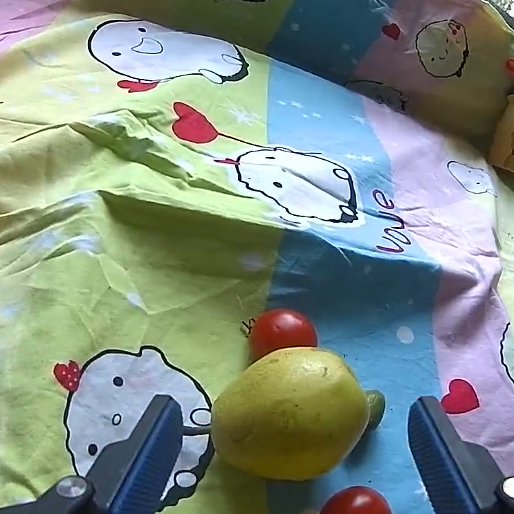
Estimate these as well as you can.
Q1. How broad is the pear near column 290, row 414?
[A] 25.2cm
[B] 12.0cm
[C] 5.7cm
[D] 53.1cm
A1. C

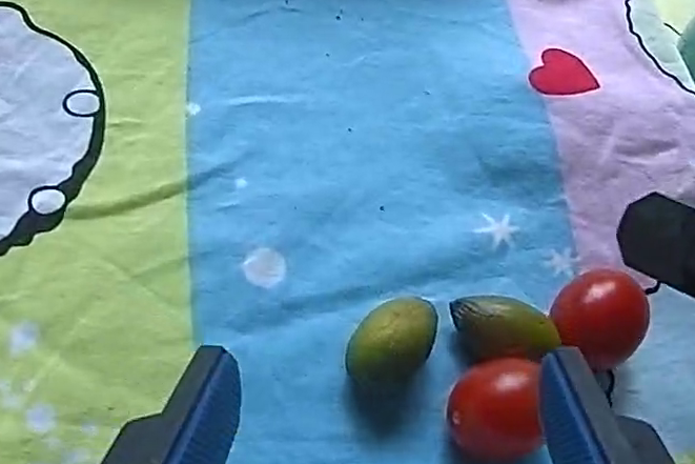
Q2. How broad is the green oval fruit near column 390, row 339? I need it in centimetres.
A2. 1.7cm

